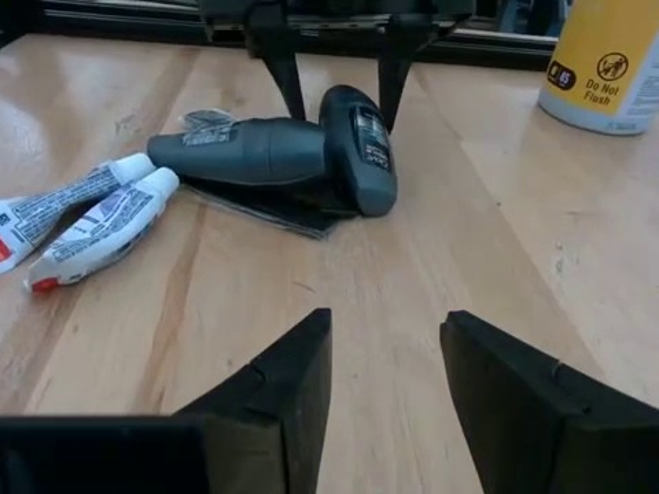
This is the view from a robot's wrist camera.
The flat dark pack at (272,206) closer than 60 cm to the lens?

yes

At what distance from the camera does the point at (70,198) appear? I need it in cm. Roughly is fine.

23 cm

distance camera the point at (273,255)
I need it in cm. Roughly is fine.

24 cm

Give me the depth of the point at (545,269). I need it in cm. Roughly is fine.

25 cm

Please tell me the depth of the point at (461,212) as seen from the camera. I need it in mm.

289 mm

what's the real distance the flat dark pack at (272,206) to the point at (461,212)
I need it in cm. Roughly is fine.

12 cm

